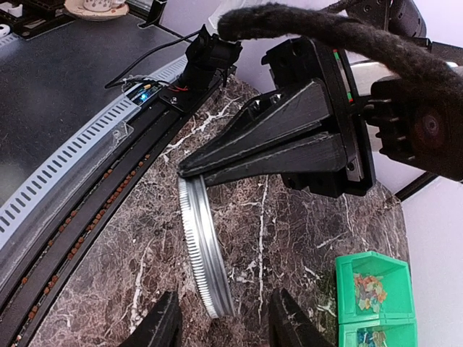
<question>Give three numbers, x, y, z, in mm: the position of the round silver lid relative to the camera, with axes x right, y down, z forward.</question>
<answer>(-7, 33, 91)</answer>
